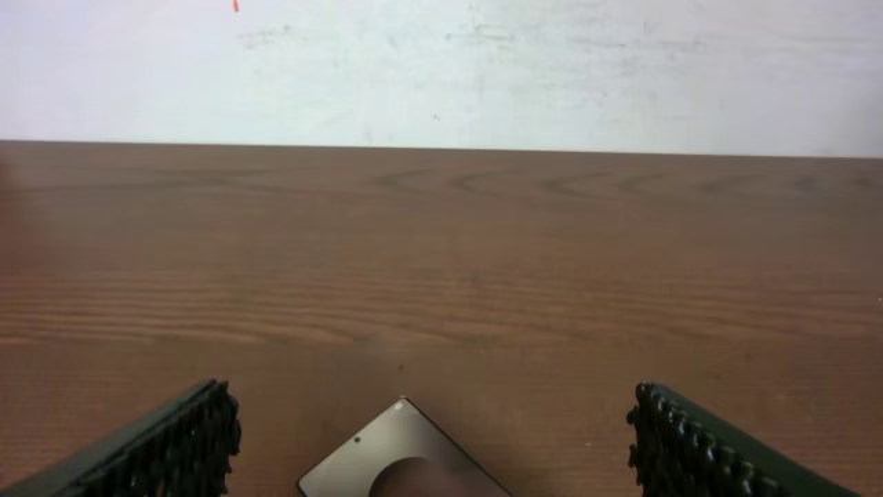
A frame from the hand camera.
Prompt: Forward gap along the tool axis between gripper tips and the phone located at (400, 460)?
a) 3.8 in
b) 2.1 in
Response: a

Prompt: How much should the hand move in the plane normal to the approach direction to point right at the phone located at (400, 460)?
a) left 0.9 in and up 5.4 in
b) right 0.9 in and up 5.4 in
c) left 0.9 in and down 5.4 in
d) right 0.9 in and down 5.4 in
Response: c

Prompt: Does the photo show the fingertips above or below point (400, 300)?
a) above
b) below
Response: b

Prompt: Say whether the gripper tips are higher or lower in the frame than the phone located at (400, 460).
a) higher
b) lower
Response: a

